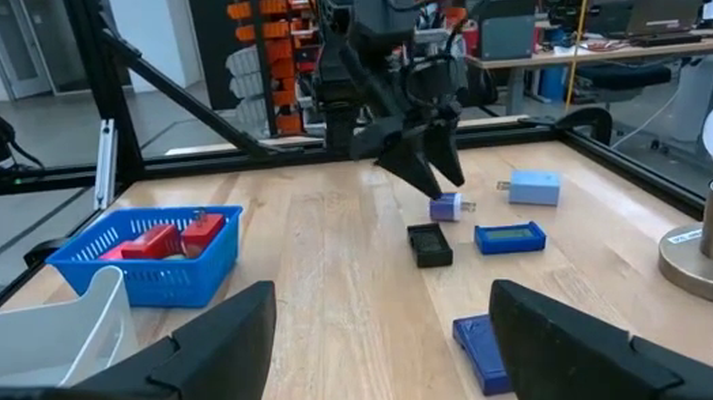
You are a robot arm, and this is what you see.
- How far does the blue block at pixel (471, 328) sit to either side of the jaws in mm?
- right 83 mm
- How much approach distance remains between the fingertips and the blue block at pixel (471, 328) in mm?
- 171 mm
